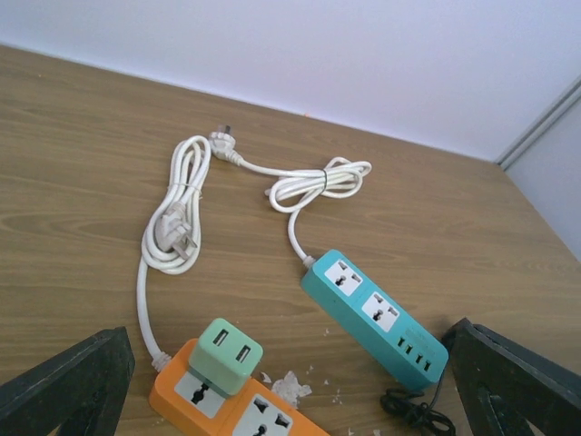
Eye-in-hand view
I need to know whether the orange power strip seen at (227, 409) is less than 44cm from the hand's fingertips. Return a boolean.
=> true
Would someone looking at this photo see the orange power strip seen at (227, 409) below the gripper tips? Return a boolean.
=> true
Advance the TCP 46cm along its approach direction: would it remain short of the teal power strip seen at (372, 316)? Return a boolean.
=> false
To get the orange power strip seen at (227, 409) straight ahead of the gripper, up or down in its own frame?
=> down
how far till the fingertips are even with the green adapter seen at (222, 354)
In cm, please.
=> 9.4cm
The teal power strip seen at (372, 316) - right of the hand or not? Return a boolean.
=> true
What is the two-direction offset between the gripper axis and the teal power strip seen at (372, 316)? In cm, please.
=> 8.1cm to the right / 16.1cm down
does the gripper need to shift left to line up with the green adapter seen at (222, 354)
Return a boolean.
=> true
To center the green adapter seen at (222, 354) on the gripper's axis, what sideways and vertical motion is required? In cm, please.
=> 4.2cm to the left / 10.0cm down
